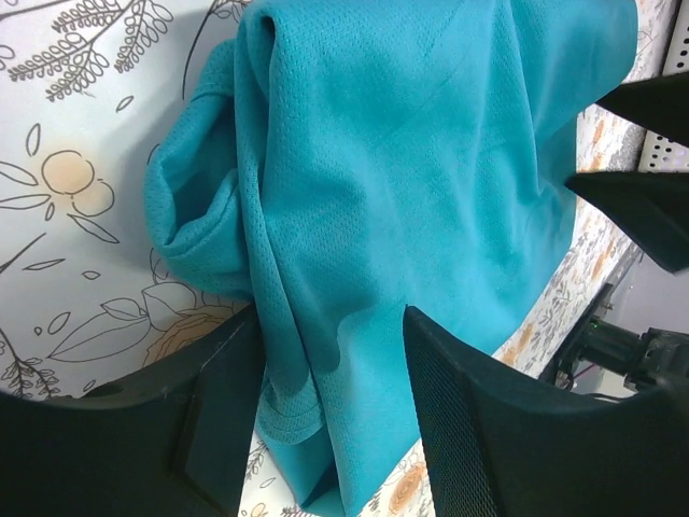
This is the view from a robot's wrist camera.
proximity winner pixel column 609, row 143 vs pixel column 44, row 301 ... Pixel column 44, row 301.
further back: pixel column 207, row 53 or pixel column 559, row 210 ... Pixel column 559, row 210.
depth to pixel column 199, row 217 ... 118 millimetres.
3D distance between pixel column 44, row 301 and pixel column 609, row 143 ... 471 millimetres.
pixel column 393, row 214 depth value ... 149 millimetres.
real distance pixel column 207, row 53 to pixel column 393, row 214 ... 77 millimetres.
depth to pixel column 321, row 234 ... 124 millimetres.
